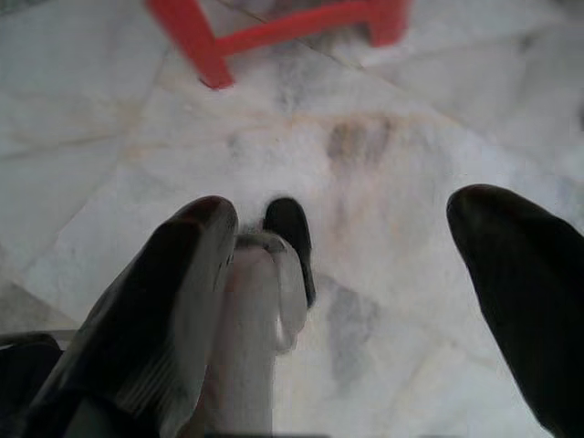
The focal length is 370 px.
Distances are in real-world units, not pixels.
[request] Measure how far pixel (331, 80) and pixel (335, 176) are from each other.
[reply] 15.5 cm
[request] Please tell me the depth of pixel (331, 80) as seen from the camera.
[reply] 59.6 cm
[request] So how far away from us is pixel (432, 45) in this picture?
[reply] 57.4 cm
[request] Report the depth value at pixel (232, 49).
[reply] 49.6 cm
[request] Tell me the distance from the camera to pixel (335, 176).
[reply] 61.2 cm
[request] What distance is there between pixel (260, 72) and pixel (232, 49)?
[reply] 11.7 cm
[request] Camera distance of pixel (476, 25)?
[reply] 56.5 cm
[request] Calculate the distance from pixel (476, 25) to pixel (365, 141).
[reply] 24.1 cm
